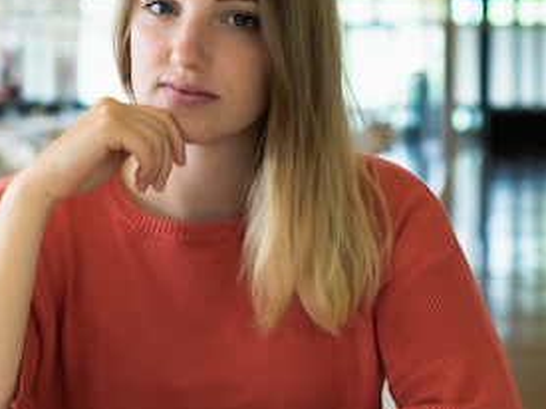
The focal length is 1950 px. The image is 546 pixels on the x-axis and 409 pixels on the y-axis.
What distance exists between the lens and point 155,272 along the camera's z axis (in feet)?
6.22

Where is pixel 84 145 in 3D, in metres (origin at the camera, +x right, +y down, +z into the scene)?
(-0.17, -0.05, 1.77)

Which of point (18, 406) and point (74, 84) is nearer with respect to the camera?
point (18, 406)

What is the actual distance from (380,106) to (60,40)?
19.4ft

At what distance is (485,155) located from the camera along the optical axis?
2946cm

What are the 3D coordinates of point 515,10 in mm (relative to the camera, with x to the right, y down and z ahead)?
(4542, -3629, 36528)

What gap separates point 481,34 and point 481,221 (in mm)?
17041

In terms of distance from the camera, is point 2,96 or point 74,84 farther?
point 74,84

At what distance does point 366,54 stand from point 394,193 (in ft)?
116

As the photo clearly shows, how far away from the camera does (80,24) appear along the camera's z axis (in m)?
30.7

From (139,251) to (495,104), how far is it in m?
34.3

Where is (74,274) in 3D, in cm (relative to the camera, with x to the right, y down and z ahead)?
(-19, 7, 191)

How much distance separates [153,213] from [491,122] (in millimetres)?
33635

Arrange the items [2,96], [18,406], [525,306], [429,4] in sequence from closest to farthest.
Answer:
[18,406]
[525,306]
[2,96]
[429,4]

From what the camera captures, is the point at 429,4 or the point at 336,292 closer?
the point at 336,292

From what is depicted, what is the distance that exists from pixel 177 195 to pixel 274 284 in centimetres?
16

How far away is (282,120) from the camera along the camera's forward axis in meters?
1.87

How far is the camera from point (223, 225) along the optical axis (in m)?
1.90

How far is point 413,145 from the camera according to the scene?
32.0m

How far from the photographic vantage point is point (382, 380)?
1.97 metres

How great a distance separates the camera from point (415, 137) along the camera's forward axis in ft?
104

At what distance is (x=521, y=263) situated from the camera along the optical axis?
11874 millimetres

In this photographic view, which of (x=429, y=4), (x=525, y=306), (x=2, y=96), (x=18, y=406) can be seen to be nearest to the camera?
(x=18, y=406)
